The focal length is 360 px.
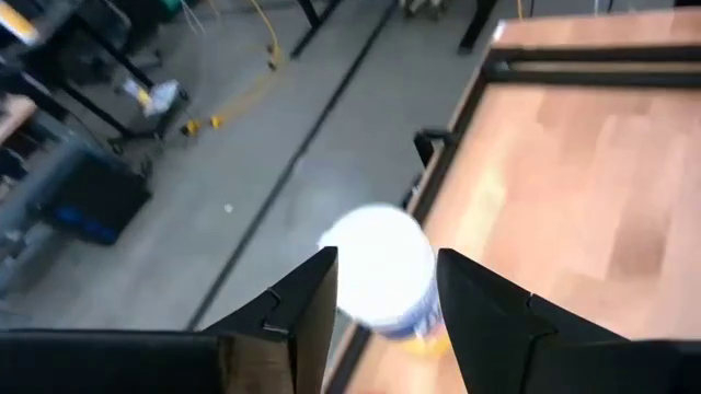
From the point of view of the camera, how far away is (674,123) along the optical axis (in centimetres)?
48.4

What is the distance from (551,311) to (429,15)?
2695mm

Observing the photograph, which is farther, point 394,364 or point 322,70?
point 322,70

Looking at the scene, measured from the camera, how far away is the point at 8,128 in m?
2.080

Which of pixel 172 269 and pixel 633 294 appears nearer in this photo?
pixel 633 294

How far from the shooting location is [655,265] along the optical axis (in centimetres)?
40.5

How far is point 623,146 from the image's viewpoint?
0.494m

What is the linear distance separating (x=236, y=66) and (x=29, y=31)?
4.554ft

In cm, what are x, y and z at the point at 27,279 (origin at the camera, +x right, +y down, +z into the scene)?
(-249.1, 60.1, 268.3)

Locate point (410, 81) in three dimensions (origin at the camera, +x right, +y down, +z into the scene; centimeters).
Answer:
(33.7, -71.5, 211.4)

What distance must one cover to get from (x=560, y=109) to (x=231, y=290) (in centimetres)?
169.3

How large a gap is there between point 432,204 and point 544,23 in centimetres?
43.6

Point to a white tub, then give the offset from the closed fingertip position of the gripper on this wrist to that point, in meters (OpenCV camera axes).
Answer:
[377,268], offset (0.011, 0.040, 0.200)

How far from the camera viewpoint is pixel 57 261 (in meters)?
2.664

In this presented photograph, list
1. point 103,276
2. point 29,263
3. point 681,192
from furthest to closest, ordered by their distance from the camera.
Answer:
point 29,263, point 103,276, point 681,192

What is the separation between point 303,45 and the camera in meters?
2.909

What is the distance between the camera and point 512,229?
0.496m

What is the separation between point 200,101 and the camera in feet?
10.158
